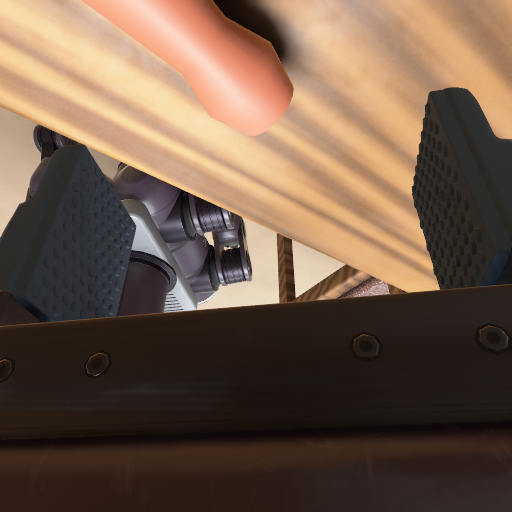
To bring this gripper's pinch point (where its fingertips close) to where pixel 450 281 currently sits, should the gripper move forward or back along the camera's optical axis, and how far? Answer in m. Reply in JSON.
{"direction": "back", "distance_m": 0.026}

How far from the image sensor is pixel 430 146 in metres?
0.107

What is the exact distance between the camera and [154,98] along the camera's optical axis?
422 millimetres

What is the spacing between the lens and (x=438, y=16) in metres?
0.359

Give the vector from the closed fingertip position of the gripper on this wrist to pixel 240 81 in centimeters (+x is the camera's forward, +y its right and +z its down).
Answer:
(20.0, -1.3, -11.1)

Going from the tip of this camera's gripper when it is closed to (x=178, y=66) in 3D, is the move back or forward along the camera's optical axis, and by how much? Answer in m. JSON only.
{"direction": "forward", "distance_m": 0.200}

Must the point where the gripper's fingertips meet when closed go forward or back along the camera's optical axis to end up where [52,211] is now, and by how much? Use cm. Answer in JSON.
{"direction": "back", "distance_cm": 2.4}

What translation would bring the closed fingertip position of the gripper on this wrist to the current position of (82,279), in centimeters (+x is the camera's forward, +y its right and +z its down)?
(-1.7, -4.7, 3.3)

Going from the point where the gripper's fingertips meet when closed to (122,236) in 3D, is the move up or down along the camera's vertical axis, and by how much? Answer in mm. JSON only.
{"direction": "down", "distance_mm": 20}

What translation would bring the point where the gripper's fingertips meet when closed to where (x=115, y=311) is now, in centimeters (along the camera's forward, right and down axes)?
(0.0, -4.4, 4.4)

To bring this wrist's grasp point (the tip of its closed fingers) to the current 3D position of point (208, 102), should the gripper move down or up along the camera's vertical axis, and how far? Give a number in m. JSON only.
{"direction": "up", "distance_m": 0.101}

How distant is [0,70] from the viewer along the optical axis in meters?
0.398

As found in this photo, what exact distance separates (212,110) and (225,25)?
0.211ft

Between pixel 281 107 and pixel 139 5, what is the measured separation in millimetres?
132

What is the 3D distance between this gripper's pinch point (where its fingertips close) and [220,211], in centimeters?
79.4

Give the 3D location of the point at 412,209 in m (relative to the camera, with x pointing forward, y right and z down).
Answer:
(0.553, 0.207, -0.062)

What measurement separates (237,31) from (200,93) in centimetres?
5.5

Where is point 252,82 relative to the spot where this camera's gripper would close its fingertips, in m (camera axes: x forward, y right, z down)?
(0.201, -0.003, -0.110)

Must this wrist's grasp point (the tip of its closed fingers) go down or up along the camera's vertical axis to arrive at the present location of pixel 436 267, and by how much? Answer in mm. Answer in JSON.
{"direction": "down", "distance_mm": 30}

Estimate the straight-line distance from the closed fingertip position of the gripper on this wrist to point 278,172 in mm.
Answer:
380
